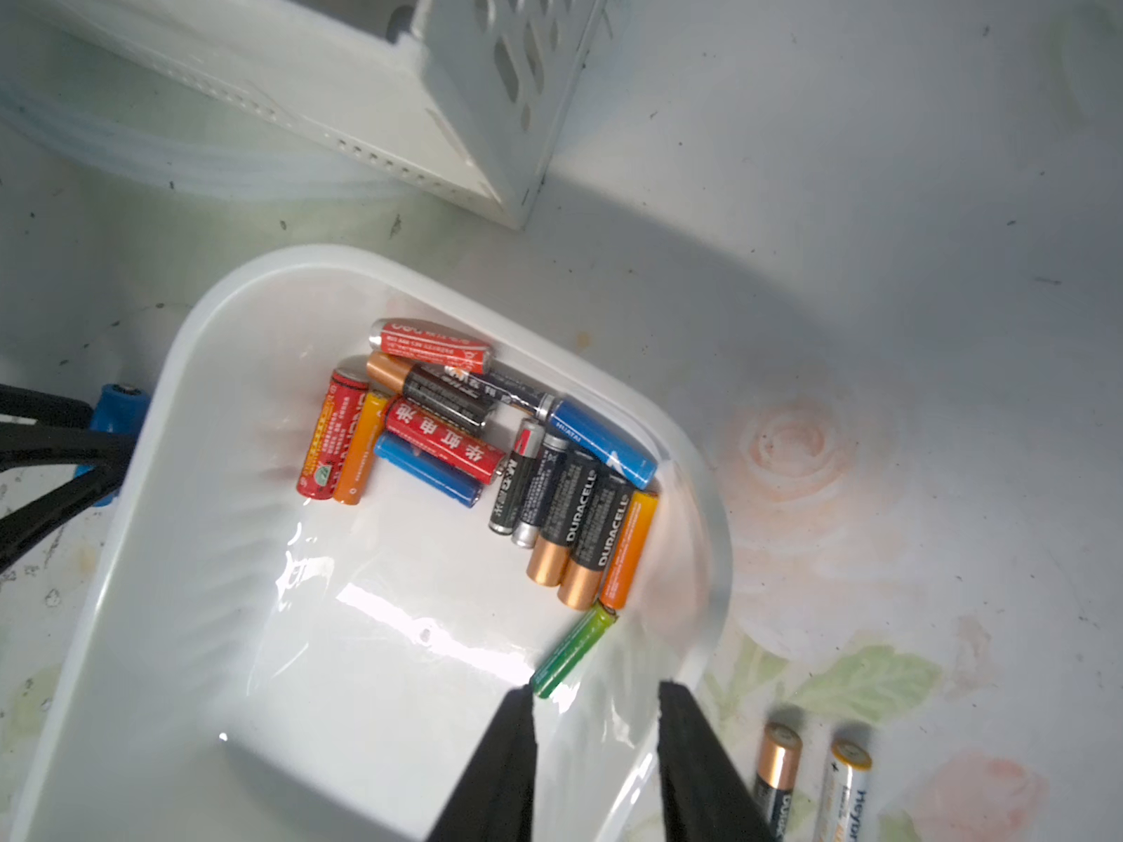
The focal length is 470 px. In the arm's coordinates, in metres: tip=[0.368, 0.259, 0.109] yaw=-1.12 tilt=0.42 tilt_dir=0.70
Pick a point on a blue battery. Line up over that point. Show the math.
Blue battery: pixel (393, 448)
Going straight down, the gripper lands at: (607, 562)
Gap right in the picture ≈ -0.083 m
Gap up in the picture ≈ 0.039 m
Picture right, in the arm's axes = (cos(yaw), sin(yaw)) = (cos(-1.12), sin(-1.12)) = (0.436, -0.900)
Picture up, in the arm's axes = (-sin(yaw), cos(yaw)) = (0.900, 0.436)
Move = gap right * picture right + gap up * picture up = -0.083 * (0.436, -0.900) + 0.039 * (0.900, 0.436) = (-0.001, 0.092) m
Goal = tip + move = (0.368, 0.259) + (-0.001, 0.092) = (0.367, 0.351) m
Distance to move = sqrt((-0.001)^2 + 0.092^2) = 0.092 m
Lined up already (within 0.02 m)? 0.092 >= 0.02, so no
